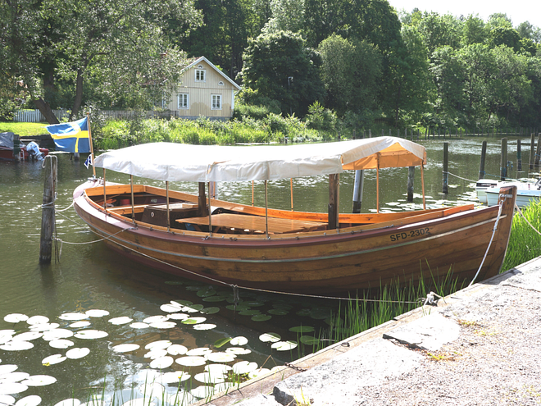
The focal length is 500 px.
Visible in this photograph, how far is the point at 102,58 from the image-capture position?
31057mm

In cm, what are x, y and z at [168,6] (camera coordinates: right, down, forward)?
(-667, -1288, 3290)

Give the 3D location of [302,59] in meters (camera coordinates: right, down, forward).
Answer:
(3.48, -15.78, 54.97)

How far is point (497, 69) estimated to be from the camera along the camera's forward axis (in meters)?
76.5

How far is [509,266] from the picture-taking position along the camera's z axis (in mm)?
8484

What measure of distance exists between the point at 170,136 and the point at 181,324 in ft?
95.6

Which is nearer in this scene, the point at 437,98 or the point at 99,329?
the point at 99,329

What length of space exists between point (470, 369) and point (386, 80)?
6701cm

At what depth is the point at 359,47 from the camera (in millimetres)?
61186

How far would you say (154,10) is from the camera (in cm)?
3270

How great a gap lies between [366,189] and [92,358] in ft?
59.9

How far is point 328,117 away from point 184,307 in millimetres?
47816

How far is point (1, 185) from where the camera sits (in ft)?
68.3

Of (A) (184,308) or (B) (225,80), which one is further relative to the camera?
(B) (225,80)

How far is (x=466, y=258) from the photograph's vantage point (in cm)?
786

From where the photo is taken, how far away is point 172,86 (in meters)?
33.9

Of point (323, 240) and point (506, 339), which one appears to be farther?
point (323, 240)

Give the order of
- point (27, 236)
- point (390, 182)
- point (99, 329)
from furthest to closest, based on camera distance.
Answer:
point (390, 182)
point (27, 236)
point (99, 329)

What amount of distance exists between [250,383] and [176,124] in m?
36.1

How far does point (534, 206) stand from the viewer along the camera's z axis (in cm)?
1095

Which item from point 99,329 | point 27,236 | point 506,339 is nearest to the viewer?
point 506,339

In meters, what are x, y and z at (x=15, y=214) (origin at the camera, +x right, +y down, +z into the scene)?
(-7.94, 0.36, 15.79)

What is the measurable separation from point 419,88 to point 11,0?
5116 cm
